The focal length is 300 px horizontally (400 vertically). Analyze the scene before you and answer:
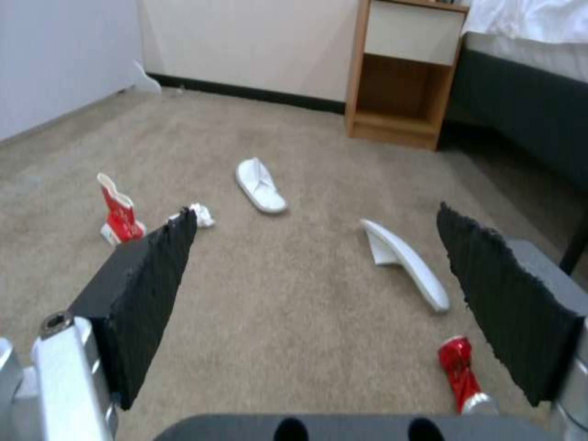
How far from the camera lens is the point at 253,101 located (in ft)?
5.25

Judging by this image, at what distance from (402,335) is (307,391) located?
0.20 metres

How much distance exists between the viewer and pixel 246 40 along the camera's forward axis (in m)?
1.52

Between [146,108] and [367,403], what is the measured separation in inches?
51.57

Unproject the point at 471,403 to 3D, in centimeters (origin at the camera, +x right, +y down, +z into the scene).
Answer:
(24.4, 19.0, 40.9)

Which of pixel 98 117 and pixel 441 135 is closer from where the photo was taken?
pixel 98 117

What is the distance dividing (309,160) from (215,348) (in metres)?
0.72

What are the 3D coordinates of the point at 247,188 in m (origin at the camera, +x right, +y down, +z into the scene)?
(-0.134, -0.068, 0.847)

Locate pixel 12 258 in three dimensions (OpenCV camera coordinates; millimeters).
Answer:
(-558, 56, 584)

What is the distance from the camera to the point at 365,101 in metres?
1.47

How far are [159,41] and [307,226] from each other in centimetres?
128.6

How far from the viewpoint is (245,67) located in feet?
5.13

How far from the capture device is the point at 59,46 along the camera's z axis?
1.07 meters

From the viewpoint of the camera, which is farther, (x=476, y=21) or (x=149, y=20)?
(x=149, y=20)

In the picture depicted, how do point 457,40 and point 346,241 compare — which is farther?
point 457,40

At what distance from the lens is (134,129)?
113.7 centimetres

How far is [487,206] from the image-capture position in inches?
38.47

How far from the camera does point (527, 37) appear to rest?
2.595 ft

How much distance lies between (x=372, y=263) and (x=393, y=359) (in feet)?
0.70

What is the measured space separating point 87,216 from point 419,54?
1217 mm

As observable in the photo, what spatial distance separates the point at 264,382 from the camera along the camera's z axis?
1.498ft

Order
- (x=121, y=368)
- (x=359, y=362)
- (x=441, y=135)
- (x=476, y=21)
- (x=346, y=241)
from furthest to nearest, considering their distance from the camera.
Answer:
(x=441, y=135)
(x=476, y=21)
(x=346, y=241)
(x=359, y=362)
(x=121, y=368)

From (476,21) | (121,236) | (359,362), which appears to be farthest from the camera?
(476,21)
